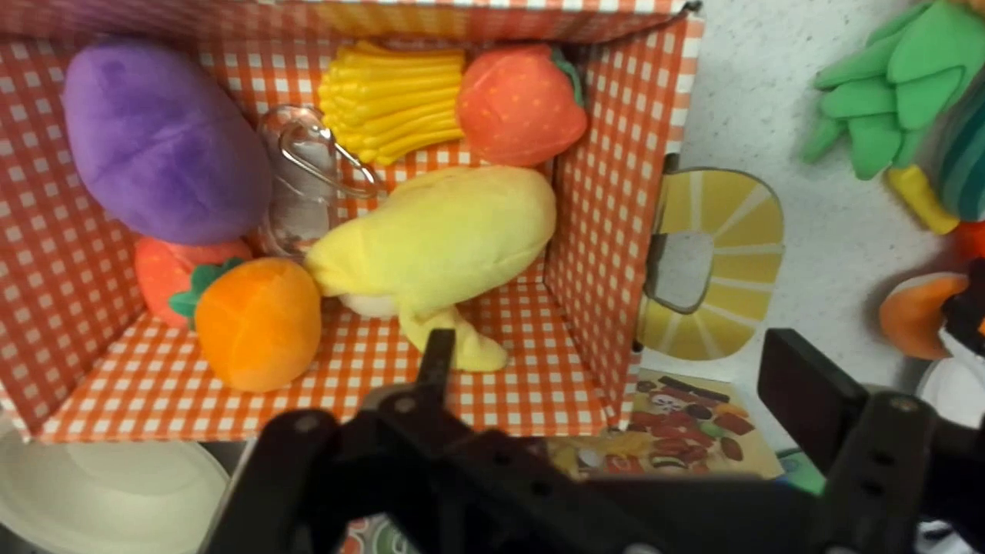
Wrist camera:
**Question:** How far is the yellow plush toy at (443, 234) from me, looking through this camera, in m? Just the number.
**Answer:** 0.242

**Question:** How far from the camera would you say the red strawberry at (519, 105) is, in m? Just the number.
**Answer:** 0.221

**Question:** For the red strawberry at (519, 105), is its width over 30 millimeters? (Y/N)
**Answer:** Y

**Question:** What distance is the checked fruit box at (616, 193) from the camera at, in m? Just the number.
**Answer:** 0.227

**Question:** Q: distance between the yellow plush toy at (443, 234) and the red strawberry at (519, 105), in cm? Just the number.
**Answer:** 6.2

